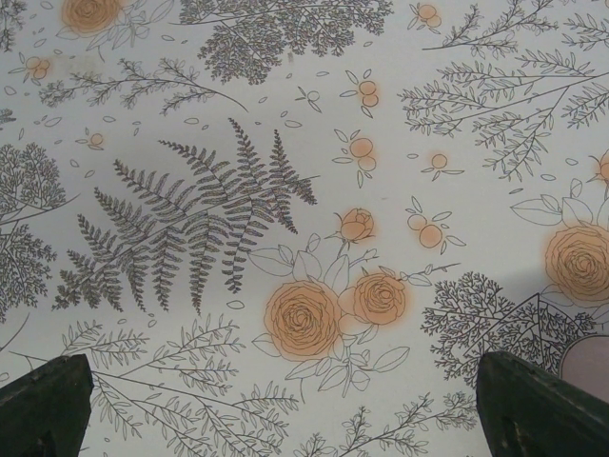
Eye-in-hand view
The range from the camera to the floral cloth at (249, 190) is 22.9 cm.
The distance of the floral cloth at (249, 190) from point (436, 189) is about 10.2 cm.
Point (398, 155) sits 23.2 cm from the camera.
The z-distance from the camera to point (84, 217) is 22.7 cm.
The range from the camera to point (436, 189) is 22.8 cm.
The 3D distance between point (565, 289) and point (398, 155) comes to 10.8 cm.
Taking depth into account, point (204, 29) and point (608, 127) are 23.7 cm apart.
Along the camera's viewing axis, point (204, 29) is 25.0 cm out.
